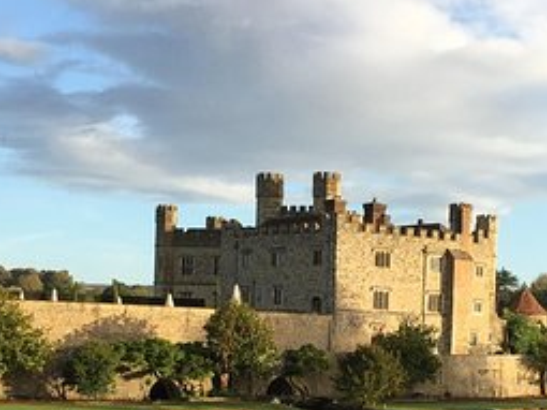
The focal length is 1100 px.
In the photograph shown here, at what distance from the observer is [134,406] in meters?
51.5

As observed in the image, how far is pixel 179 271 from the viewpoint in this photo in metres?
71.1

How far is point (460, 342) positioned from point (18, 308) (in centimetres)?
2902

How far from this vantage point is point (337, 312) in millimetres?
63960

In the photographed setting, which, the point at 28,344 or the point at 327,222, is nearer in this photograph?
the point at 28,344

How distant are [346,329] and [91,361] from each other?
1713 cm

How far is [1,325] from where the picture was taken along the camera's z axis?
50.7 meters

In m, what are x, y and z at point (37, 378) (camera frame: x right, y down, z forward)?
(-11.44, 8.47, 53.74)

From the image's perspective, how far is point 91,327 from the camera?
5683cm

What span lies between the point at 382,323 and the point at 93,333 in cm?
1797

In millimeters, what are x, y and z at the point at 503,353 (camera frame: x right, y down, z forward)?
(14770, 9508, 69660)

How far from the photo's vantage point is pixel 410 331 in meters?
62.0

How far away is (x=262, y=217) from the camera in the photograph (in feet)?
233

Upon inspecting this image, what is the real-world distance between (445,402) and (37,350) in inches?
918

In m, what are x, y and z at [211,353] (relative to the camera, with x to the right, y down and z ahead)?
(-3.26, 7.79, 57.71)

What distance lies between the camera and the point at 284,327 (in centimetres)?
6214

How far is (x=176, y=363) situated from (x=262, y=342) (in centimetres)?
472

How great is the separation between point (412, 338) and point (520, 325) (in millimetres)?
15393

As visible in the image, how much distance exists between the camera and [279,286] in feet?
218
